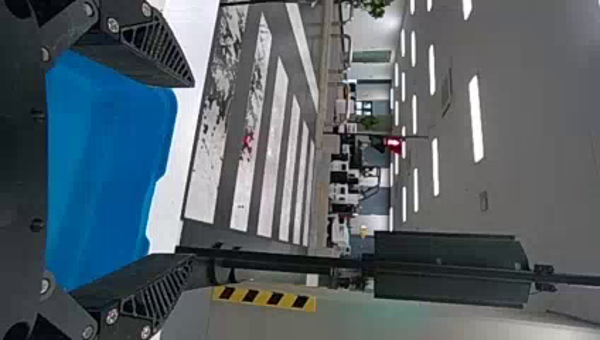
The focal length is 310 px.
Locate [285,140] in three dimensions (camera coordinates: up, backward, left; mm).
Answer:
(383, -4231, 262)

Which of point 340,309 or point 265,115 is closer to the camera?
point 340,309

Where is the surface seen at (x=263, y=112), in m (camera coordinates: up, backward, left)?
(0.618, -3.381, 0.443)

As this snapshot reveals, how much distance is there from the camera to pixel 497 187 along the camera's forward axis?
3.363 metres

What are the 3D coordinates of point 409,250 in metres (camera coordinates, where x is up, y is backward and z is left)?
(-0.415, -1.566, -0.538)

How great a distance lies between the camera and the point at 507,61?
11.108ft

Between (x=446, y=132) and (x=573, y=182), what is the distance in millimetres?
2739

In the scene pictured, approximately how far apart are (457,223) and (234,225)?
10.378ft

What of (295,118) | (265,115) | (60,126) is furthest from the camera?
(295,118)

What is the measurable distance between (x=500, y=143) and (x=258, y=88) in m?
2.712

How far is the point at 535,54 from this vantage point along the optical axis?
113.92 inches

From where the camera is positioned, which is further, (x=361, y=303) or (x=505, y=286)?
(x=361, y=303)

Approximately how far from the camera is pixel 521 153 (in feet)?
9.854

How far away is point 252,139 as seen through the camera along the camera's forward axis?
3.071 metres

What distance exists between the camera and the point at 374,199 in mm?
7379

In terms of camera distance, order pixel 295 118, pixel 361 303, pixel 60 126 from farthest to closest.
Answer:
pixel 295 118
pixel 361 303
pixel 60 126

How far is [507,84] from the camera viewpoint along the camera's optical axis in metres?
3.352

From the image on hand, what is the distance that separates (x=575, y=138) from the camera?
234.2cm

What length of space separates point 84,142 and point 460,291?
1.627 metres

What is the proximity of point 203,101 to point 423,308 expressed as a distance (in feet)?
6.888

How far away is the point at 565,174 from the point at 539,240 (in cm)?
60.8

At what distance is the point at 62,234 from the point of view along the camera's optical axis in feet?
1.146

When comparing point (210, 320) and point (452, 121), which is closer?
point (210, 320)
